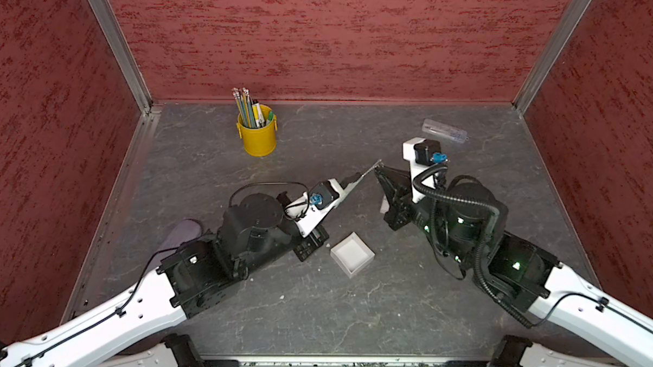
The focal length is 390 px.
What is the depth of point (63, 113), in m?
0.87
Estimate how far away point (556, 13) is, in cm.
103.1
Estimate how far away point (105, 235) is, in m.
0.99
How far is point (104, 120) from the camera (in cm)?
104.6
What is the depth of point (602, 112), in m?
0.93
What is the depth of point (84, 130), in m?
0.95
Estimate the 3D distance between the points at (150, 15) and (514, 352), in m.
1.10
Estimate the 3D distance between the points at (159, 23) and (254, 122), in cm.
36.6
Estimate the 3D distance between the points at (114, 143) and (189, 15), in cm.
41.5
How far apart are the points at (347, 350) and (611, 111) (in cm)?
79.1
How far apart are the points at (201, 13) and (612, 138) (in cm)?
103.2
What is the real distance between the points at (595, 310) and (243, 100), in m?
0.82
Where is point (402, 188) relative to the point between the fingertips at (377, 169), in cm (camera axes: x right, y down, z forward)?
2.6, 2.2, -7.8
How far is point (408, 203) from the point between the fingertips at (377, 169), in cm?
10.5
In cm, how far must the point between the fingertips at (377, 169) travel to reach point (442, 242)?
17.1
